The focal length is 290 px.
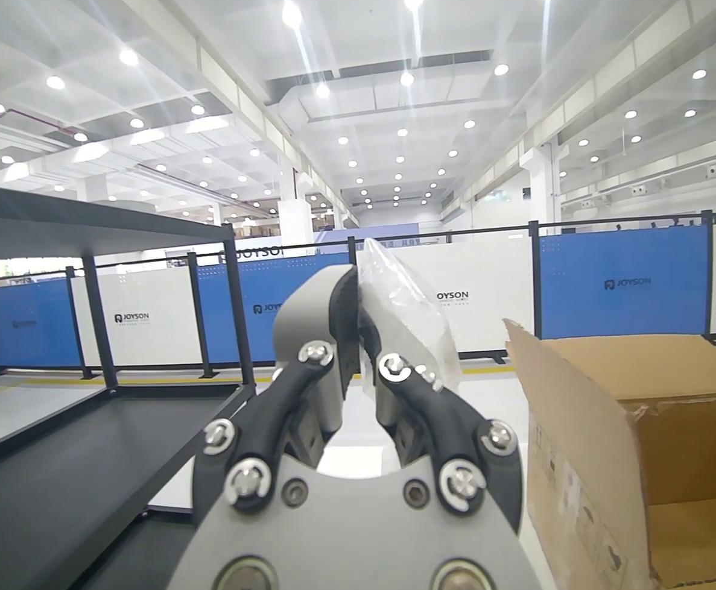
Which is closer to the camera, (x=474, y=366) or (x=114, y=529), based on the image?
(x=114, y=529)

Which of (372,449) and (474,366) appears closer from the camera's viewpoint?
(372,449)

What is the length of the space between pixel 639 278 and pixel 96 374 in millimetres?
5093

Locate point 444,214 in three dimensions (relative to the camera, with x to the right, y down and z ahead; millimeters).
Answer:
(2495, -2338, 8303)

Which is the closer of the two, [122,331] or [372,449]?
[372,449]

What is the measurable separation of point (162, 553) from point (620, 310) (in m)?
3.065

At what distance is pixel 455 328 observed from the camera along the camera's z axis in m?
2.404

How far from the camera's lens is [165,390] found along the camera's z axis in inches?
25.47

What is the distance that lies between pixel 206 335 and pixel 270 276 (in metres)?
0.842

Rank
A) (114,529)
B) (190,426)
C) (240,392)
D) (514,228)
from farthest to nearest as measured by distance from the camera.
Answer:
1. (514,228)
2. (240,392)
3. (190,426)
4. (114,529)

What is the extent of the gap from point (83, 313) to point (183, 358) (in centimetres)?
115.0

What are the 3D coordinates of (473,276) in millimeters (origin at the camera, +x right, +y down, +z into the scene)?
(937, -146, 2334)

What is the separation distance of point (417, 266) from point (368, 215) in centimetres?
653.8

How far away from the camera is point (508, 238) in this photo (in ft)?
7.454

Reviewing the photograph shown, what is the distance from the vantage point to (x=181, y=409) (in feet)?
1.851

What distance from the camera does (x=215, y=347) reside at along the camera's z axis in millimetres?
2634

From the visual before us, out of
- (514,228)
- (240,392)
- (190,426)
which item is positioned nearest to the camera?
(190,426)

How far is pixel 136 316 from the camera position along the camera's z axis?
2.670m

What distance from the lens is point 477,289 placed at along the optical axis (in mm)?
2345

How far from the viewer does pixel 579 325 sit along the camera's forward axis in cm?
229.3

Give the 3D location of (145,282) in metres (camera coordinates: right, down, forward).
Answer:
(-1.995, -0.113, 2.629)

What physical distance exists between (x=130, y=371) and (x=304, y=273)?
6.831ft

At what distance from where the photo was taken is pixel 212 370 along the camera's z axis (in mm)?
2648
